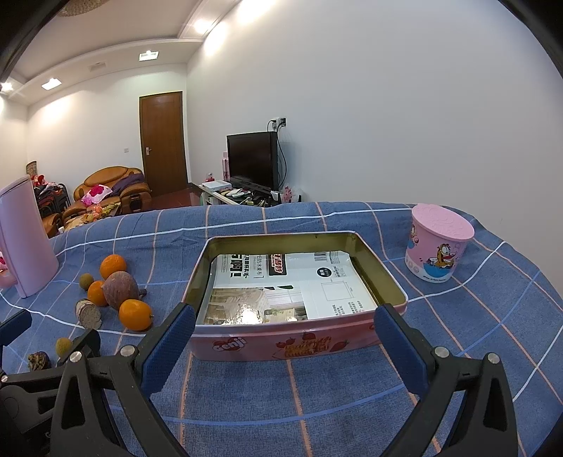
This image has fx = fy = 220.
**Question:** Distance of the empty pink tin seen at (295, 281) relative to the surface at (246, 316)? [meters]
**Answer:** 0.080 meters.

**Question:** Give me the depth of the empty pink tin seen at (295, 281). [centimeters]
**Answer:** 26.6 centimeters.

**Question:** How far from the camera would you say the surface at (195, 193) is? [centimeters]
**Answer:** 372.8 centimeters.

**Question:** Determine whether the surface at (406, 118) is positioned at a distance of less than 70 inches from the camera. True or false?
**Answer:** True.

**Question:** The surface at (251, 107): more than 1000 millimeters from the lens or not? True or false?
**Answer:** True.

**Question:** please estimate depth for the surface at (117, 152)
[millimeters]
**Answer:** 2847 millimeters.

